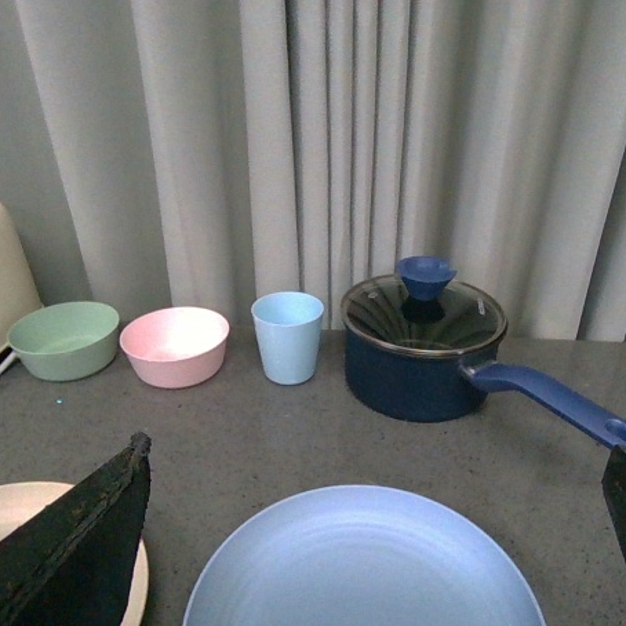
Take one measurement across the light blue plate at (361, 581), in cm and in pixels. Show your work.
Real span ≈ 21.0 cm
Edges: (200, 573), (521, 573)
Span in the image = 521 - 200 = 321 px
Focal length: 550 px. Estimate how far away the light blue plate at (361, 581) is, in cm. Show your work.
Depth = focal length * real span / span in the image = 550 * 21.0 / 321 = 36.0 cm
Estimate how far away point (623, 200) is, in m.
0.604
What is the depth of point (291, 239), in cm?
63.3
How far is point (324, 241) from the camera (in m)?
0.633
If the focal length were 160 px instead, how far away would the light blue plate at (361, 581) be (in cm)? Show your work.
Depth = focal length * real span / span in the image = 160 * 21.0 / 321 = 10.5 cm
